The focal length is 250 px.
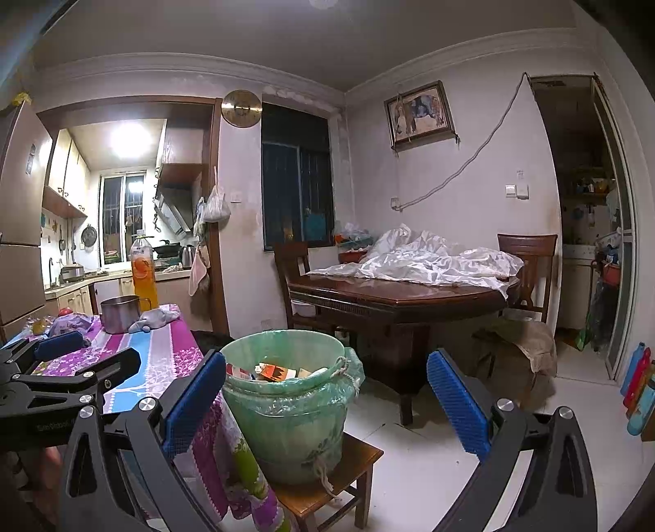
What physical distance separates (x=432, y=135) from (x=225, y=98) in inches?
65.42

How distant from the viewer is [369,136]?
214.6 cm

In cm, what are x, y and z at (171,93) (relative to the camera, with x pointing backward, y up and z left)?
(-120.3, 139.2, 116.3)

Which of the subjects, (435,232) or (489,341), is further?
(435,232)

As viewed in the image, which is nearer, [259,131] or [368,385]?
[368,385]

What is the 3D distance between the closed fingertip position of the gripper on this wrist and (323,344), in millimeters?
411

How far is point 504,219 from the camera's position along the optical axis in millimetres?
1347

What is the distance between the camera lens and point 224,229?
1653 mm

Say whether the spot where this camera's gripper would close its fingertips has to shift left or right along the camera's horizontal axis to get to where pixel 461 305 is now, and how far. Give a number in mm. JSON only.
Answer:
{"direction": "right", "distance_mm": 408}

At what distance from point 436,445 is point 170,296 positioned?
1964 mm

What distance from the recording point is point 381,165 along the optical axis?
211.2cm

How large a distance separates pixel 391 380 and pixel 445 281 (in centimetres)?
64.5

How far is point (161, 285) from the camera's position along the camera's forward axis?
1.606 metres

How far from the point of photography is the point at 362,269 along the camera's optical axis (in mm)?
1191

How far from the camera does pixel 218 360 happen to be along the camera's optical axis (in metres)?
0.105

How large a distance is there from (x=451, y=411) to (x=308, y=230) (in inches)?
89.17

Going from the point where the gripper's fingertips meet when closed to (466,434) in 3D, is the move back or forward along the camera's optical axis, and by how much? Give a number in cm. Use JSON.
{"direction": "back", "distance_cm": 6.0}

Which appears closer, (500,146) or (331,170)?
(500,146)

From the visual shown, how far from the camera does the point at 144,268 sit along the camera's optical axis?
689mm

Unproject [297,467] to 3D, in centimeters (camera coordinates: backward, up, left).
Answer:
(-36.0, -33.9, 5.6)

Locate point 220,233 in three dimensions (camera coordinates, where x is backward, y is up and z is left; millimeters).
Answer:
(-1637, 326, 754)

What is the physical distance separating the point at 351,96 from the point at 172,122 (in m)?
1.823

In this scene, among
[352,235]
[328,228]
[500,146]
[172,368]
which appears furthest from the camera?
[328,228]

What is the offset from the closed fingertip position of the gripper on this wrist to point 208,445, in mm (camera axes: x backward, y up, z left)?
(-144, -200, 171)

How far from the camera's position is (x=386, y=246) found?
75.79 inches

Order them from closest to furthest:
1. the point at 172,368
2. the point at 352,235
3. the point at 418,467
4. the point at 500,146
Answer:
the point at 172,368, the point at 418,467, the point at 500,146, the point at 352,235

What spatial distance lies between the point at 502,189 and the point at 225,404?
185.1 cm
